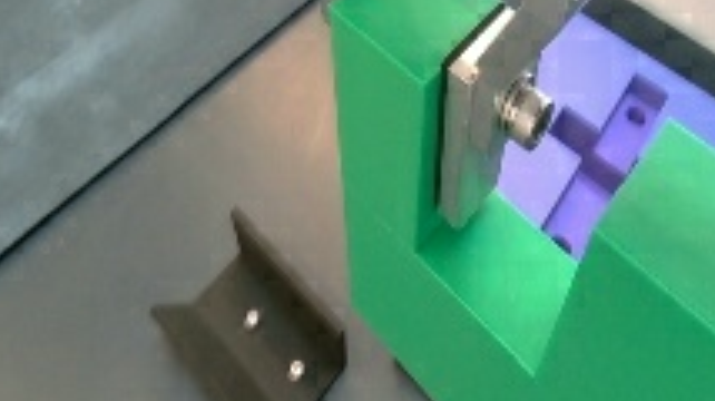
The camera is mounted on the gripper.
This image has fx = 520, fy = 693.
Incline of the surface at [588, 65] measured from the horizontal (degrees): 0°
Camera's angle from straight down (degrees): 40°
